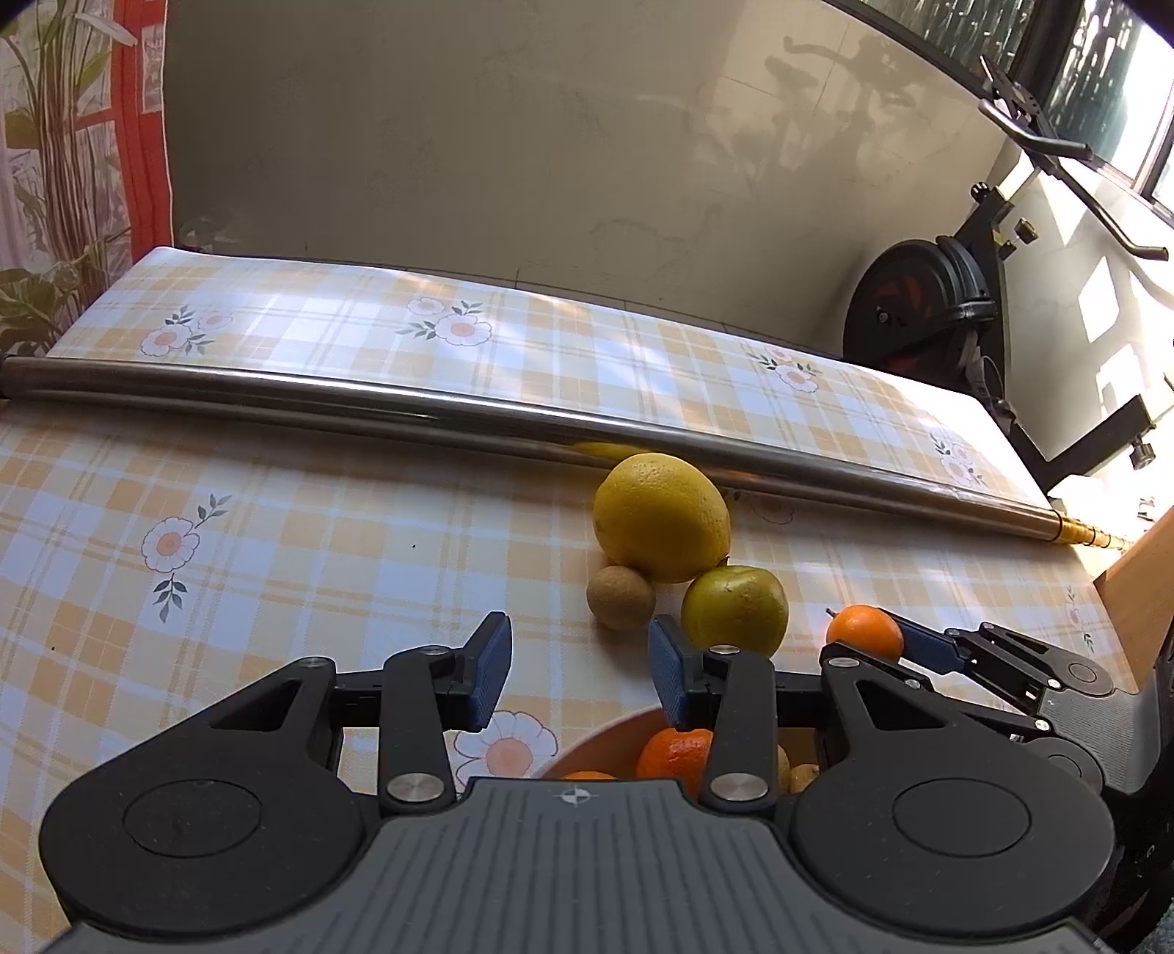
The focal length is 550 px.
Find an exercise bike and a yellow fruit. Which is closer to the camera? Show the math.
Exercise bike: pixel (927, 310), depth ≈ 102.1 cm
Yellow fruit: pixel (658, 514), depth ≈ 22.5 cm
Comparison: 22.5 < 102.1
Answer: yellow fruit
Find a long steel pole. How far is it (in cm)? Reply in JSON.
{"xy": [495, 425], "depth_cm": 26.9}
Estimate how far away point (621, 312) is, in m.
0.433
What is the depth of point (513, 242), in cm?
129.5
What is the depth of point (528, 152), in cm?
111.8
